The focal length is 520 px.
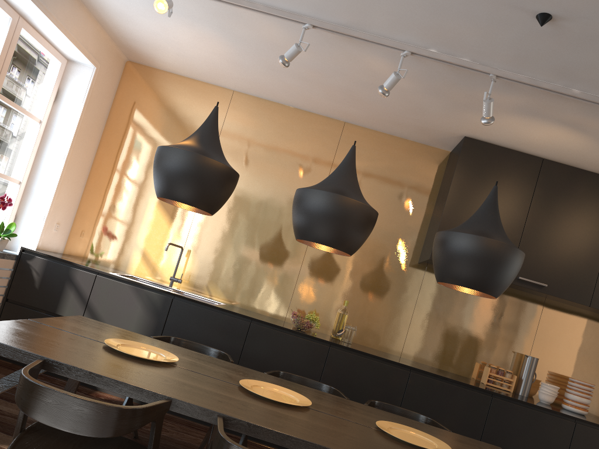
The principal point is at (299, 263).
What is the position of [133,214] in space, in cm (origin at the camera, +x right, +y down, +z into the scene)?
(-153, -45, 475)

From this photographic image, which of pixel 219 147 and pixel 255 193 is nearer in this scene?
pixel 219 147

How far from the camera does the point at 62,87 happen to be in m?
4.36

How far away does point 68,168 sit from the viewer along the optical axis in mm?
4425

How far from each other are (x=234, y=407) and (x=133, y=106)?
12.1ft

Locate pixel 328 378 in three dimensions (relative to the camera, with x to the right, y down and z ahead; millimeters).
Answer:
(218, 867, 3891)

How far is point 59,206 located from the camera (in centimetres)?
447

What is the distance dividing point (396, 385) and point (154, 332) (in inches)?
73.8

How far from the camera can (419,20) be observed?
283 centimetres

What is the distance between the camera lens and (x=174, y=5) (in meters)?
3.51

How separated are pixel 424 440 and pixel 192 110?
362cm

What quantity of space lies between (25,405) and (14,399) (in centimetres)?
196

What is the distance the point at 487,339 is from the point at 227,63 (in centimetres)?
323

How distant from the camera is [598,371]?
14.8 feet

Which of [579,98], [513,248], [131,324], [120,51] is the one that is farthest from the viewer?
[120,51]

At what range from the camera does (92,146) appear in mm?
4711

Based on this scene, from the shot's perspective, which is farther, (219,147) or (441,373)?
(441,373)

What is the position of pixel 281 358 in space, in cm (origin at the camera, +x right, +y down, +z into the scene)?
(-13, 72, 391)

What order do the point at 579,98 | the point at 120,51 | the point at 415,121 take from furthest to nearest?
the point at 120,51 > the point at 415,121 > the point at 579,98

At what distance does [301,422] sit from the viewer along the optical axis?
2.07 m

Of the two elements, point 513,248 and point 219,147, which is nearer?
point 513,248

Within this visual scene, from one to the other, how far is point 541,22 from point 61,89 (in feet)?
12.1

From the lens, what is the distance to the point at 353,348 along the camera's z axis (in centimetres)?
395
